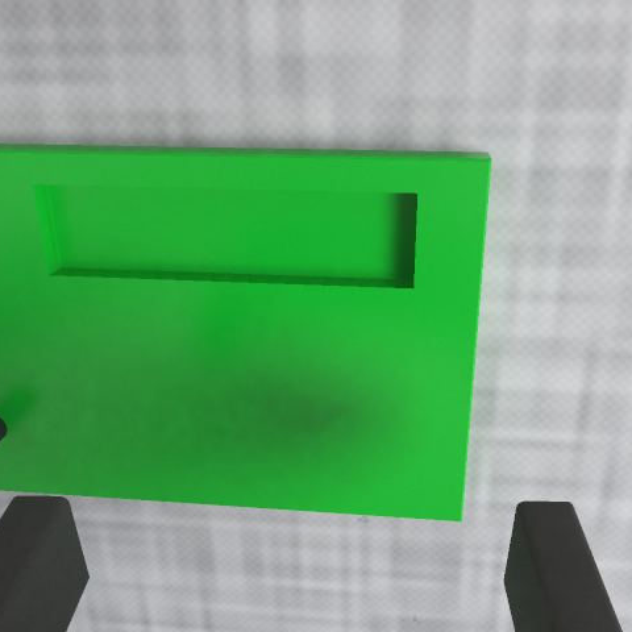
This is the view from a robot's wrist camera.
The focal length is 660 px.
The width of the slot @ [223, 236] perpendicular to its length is 2.1 cm.
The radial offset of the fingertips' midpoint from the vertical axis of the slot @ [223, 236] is 4.9 cm.
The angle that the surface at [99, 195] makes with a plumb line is 90 deg.
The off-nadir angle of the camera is 24 deg.
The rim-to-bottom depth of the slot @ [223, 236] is 0.6 cm.
